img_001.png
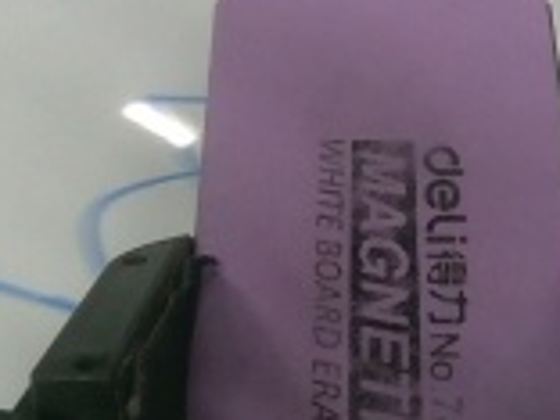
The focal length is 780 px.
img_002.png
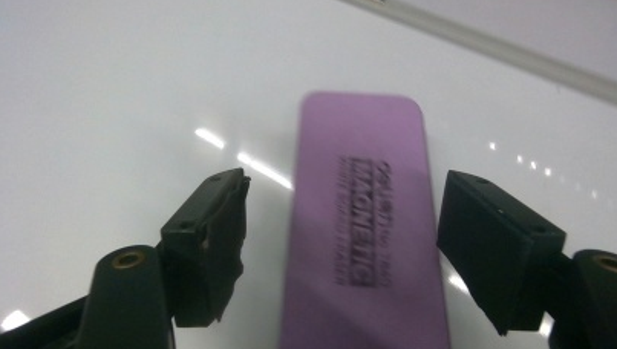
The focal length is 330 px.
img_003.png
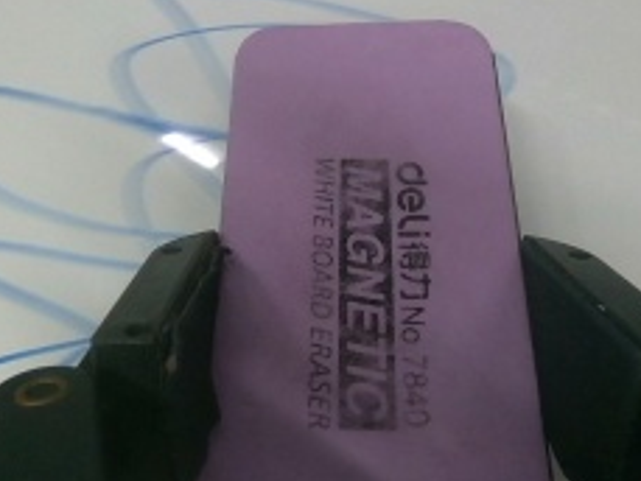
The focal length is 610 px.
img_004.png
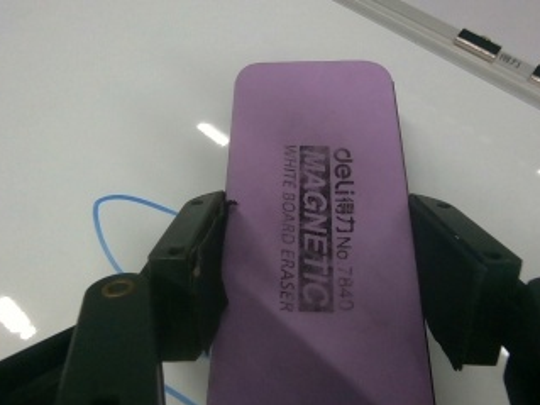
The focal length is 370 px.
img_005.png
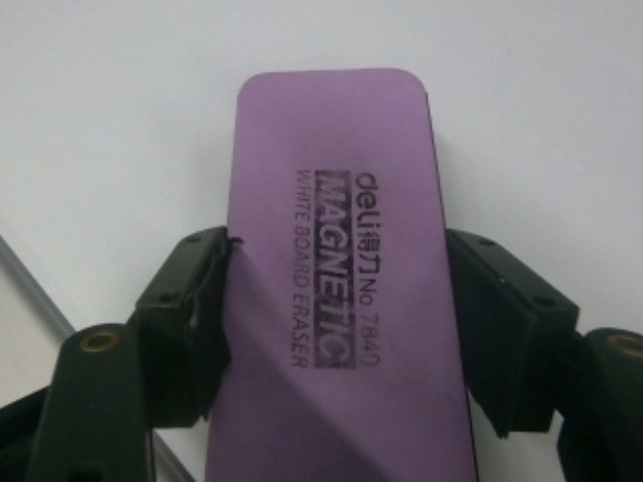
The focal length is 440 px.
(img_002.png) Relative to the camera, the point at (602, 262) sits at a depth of six centimetres.
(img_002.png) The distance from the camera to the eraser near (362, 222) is twelve centimetres.
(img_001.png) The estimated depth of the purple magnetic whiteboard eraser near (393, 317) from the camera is eight centimetres.
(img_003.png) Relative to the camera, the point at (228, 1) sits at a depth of sixteen centimetres.
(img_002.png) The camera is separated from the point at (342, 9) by twenty-one centimetres.
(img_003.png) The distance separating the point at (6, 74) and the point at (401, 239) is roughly twelve centimetres.
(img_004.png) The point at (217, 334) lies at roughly eight centimetres from the camera.
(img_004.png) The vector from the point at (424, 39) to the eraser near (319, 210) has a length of twelve centimetres.
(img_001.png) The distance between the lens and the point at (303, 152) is nine centimetres.
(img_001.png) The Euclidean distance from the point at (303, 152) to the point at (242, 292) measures two centimetres.
